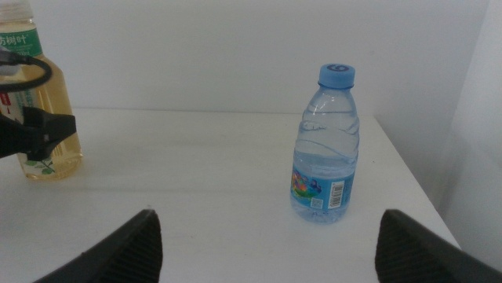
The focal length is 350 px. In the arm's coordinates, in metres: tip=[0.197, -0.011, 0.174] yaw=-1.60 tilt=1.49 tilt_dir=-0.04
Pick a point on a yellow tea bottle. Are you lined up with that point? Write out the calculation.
Yellow tea bottle: at (59, 96)
Where the gripper would land if lowered straight down: below the image
Offset right in the image ≈ -0.227 m
Offset up in the image ≈ 0.301 m
Image right, in the arm's axes = (cos(yaw), sin(yaw)) = (cos(-1.60), sin(-1.60)) = (-0.029, -1.000)
Image up, in the arm's axes = (-sin(yaw), cos(yaw)) = (1.000, -0.029)
Move = offset right · image right + offset up · image up = -0.227 · (-0.029, -1.000) + 0.301 · (1.000, -0.029) = (0.308, 0.218) m
Goal = tip + move = (0.197, -0.011) + (0.308, 0.218) = (0.505, 0.207) m
Distance to move = √(0.308² + 0.218²) = 0.377 m
Lined up (within 0.02 m)? 0.377 ≥ 0.02, so no
